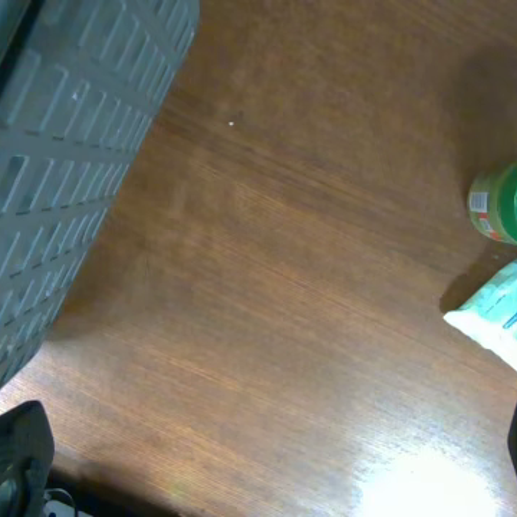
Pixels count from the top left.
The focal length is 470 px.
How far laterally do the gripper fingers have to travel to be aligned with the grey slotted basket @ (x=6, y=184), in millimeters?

Looks like 109 millimeters to the left.

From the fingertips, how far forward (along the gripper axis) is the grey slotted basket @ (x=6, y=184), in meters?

0.105 meters forward.

